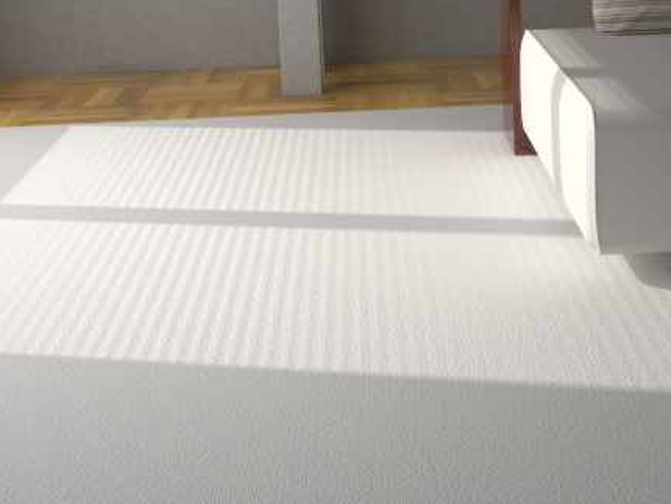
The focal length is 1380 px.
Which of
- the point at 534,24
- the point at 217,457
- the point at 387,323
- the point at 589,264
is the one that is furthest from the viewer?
the point at 534,24

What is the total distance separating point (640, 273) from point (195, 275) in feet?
4.38

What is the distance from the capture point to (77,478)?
3.06 metres

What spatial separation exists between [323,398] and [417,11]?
15.4 feet

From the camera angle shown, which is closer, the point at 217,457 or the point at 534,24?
the point at 217,457

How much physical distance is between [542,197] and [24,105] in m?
3.18

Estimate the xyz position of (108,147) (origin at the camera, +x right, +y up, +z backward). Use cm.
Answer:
(-98, 45, -603)

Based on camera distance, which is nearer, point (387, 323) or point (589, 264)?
point (387, 323)

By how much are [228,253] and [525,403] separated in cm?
148

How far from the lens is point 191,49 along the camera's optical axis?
25.7ft

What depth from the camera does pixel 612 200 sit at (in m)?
3.93

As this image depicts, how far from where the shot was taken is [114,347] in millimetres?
3772

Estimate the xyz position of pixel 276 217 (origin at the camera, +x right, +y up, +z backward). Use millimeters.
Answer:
(-203, 121, -4857)

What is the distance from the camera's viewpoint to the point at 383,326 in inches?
150

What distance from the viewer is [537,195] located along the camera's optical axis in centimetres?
495

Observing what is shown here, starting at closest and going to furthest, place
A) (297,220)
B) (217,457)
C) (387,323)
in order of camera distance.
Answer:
(217,457) → (387,323) → (297,220)

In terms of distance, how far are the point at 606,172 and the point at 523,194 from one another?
108 cm

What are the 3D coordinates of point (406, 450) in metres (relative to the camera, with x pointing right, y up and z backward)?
(0.15, -0.42, -3.09)

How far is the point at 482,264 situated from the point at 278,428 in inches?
48.1

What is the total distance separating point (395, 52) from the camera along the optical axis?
7.81 m

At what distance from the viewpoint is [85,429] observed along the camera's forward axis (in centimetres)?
329

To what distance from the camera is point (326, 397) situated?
3.39m

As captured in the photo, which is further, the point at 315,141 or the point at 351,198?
the point at 315,141
